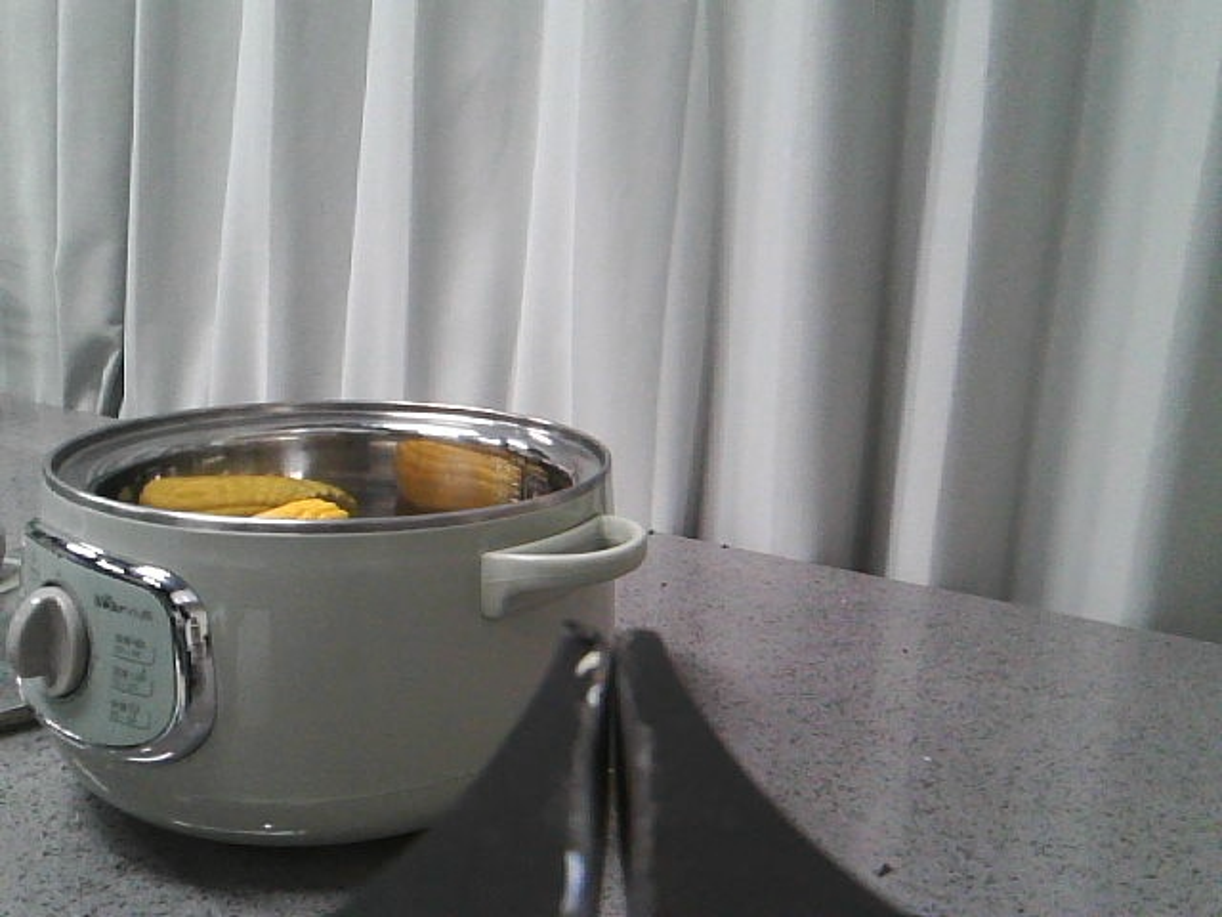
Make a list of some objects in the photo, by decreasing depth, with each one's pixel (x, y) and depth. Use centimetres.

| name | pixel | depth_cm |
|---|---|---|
| white curtain | [928, 291] | 67.5 |
| yellow food piece | [432, 474] | 53.3 |
| yellow food piece | [312, 507] | 48.9 |
| yellow food piece | [218, 493] | 48.4 |
| gray slow cooker | [252, 681] | 32.1 |

